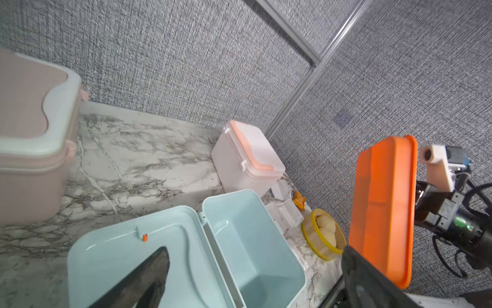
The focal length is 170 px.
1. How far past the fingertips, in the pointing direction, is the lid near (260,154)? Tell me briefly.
Approx. 38.4 cm.
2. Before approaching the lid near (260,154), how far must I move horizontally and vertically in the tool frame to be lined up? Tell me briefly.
Move 2.8 cm to the right and 13.1 cm down.
